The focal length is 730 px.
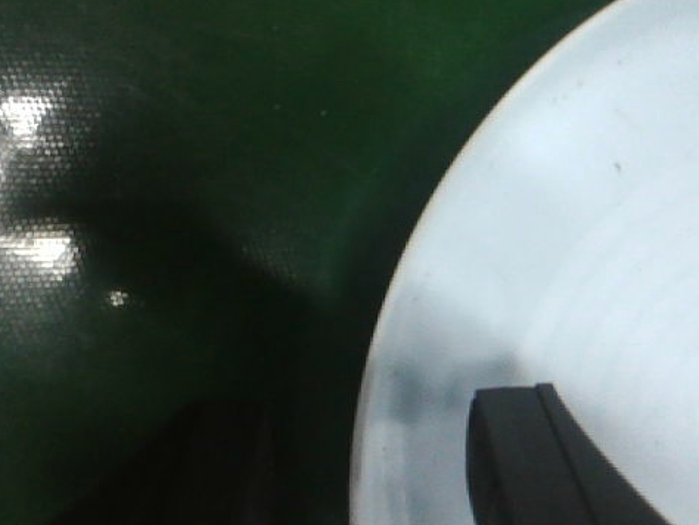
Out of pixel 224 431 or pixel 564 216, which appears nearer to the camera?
pixel 224 431

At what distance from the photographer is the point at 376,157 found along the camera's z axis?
13.0 cm

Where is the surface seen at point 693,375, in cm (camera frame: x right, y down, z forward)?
(7.6, 2.5, 16.0)

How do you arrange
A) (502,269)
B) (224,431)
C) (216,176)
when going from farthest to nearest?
(502,269), (216,176), (224,431)

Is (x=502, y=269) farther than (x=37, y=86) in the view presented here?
Yes

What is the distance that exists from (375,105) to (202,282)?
4.3cm

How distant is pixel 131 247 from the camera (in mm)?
122

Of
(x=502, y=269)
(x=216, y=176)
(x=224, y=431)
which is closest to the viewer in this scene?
(x=224, y=431)

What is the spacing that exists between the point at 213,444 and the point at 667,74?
116mm

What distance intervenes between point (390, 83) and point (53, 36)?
0.182 ft

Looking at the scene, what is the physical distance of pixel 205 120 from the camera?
122 millimetres

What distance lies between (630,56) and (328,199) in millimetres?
69

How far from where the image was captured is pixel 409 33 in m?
0.13

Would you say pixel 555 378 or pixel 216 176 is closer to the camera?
pixel 216 176

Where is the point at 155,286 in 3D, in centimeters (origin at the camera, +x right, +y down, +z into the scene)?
(-3.3, 0.4, 12.4)

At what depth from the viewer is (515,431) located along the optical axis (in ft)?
0.32

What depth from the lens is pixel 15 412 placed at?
0.12 m

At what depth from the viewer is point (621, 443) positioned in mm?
156

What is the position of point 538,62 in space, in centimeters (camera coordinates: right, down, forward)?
(3.5, -3.7, 13.5)

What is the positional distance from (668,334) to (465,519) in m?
0.06

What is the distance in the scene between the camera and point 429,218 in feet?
0.42

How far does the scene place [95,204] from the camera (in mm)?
120

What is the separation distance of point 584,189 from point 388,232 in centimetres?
4.4
